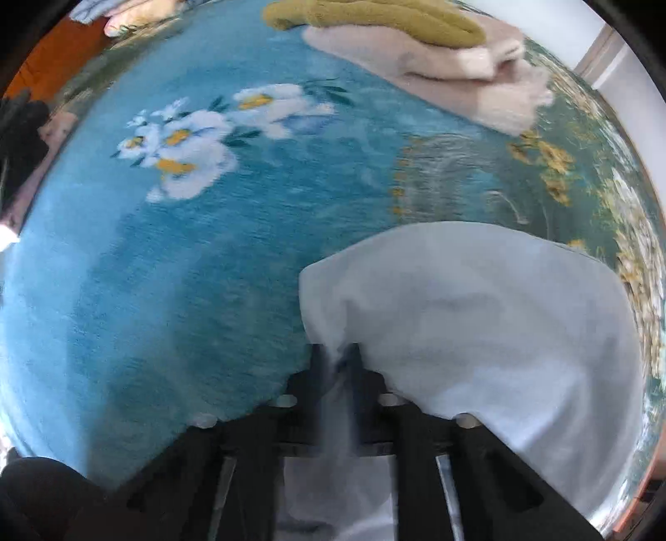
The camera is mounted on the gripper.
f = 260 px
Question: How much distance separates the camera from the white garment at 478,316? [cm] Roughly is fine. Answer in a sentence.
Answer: From the lens, the white garment at 478,316 is about 12 centimetres away.

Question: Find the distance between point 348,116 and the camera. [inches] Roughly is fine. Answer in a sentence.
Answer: The depth of point 348,116 is 6 inches.

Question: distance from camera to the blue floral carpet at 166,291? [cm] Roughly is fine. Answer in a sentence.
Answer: Along the camera's viewing axis, the blue floral carpet at 166,291 is 13 centimetres out.

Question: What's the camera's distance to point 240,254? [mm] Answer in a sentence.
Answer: The depth of point 240,254 is 137 millimetres.

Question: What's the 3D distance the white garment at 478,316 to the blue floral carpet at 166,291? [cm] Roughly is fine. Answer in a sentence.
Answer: The vector from the white garment at 478,316 to the blue floral carpet at 166,291 has a length of 18 centimetres.

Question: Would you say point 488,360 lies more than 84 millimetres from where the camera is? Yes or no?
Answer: Yes

